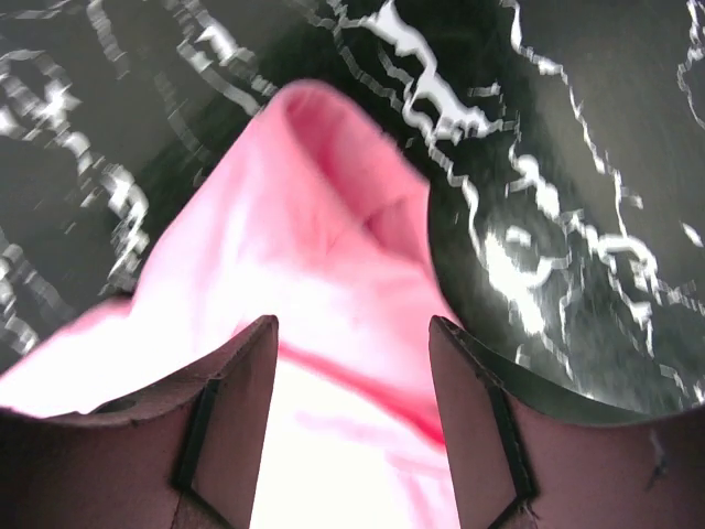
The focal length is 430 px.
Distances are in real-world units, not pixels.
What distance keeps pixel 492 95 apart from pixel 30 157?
0.222 m

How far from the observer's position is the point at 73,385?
27.0 cm

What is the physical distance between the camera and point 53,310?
0.837 ft

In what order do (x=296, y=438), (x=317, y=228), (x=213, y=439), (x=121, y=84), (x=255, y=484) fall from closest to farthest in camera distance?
(x=213, y=439), (x=255, y=484), (x=317, y=228), (x=121, y=84), (x=296, y=438)

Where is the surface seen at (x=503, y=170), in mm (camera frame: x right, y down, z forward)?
(61, -41, 180)

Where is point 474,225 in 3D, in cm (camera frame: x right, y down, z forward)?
(5.2, -1.9, 19.2)

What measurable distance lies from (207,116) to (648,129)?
18.1 cm

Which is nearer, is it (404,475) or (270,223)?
(270,223)

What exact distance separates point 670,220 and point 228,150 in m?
0.189

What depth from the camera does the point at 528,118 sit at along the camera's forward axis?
0.170 metres

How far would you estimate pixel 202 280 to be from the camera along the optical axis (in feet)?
0.702

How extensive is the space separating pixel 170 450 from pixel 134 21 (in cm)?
18.5

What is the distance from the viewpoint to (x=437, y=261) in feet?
0.663

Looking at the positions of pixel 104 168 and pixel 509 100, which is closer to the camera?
pixel 509 100

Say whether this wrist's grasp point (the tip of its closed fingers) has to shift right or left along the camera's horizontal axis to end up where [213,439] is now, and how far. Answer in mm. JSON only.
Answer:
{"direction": "left", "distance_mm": 26}

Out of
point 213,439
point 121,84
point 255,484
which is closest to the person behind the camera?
point 213,439

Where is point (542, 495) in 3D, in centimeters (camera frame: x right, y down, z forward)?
(2.7, 3.3, 6.2)

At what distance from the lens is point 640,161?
0.170 meters

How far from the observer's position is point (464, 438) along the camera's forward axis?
104mm

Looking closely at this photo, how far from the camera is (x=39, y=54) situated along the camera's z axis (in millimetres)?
191

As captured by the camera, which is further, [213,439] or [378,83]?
[378,83]

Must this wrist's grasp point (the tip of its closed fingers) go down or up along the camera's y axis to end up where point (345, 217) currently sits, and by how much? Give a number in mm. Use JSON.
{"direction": "up", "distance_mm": 39}

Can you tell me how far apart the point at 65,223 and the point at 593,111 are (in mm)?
256

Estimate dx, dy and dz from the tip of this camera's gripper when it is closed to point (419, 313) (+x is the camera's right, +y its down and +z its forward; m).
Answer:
(0.032, 0.002, 0.058)

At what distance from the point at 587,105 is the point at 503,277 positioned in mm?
78

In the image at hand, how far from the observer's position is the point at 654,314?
0.196 meters

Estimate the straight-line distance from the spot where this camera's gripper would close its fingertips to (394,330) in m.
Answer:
0.067
